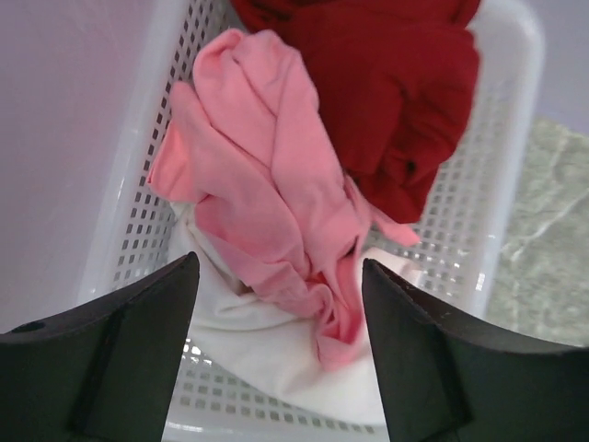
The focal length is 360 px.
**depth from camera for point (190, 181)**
About 0.241 m from the camera.

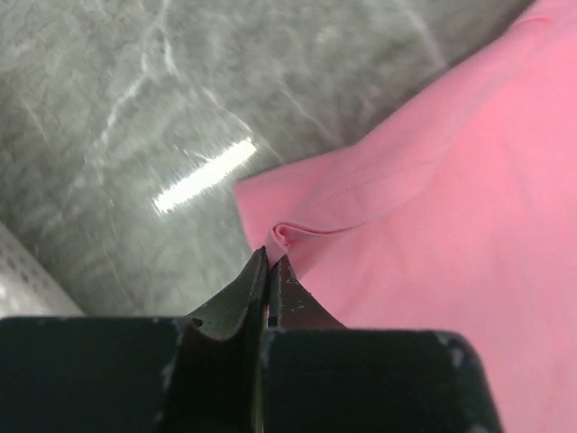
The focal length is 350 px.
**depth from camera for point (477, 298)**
About 0.256 m from the camera.

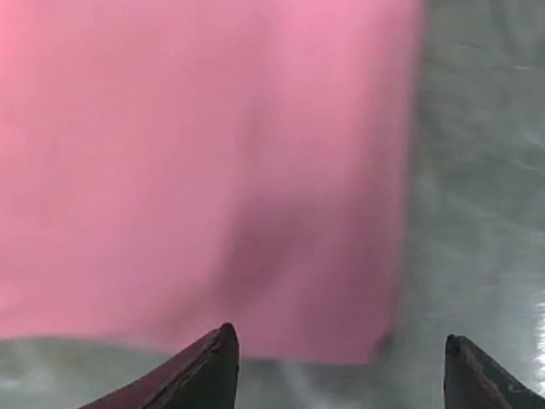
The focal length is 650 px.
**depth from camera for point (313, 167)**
About 0.202 m from the camera.

